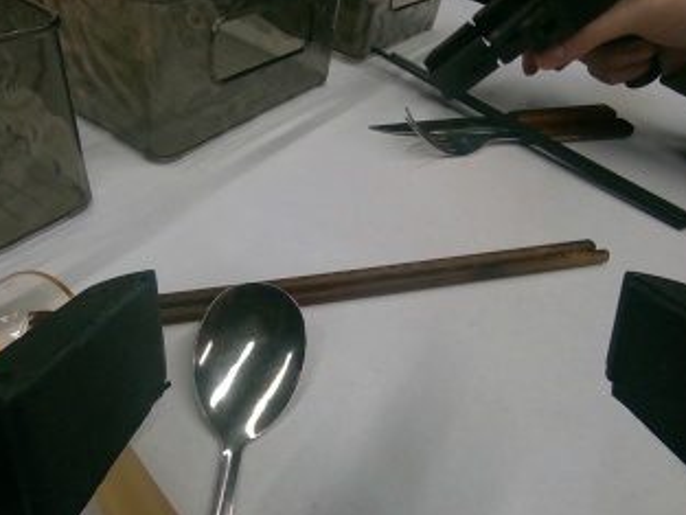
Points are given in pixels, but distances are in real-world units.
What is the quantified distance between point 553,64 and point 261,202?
0.21 m

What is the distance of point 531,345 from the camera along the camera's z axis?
7.77 inches

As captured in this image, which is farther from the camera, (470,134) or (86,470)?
(470,134)

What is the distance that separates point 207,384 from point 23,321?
0.233ft

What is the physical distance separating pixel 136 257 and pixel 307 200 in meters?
0.08

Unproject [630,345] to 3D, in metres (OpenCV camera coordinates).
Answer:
(0.048, 0.015, 0.079)

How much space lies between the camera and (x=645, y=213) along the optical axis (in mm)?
287

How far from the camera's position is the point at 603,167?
0.30 m

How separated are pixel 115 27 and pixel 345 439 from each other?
18.7cm

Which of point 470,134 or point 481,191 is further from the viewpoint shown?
point 470,134

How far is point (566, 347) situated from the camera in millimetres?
200

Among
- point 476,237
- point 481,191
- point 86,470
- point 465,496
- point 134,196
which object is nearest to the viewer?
point 86,470

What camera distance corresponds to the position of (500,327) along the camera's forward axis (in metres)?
0.20

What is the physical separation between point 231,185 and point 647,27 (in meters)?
0.25

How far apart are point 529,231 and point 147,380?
0.22 metres

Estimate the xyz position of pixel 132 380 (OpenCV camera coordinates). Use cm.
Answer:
(-3.4, 2.0, 7.6)

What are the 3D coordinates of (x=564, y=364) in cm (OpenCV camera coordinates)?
(9.0, 4.4, 19.3)

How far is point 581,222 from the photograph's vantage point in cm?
26.7

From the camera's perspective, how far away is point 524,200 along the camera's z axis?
0.27 m

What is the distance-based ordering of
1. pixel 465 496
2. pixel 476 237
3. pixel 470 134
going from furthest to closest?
pixel 470 134 > pixel 476 237 > pixel 465 496

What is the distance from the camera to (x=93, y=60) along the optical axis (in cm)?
21.6

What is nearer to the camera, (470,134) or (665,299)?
(665,299)

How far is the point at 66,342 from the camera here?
0.06 m
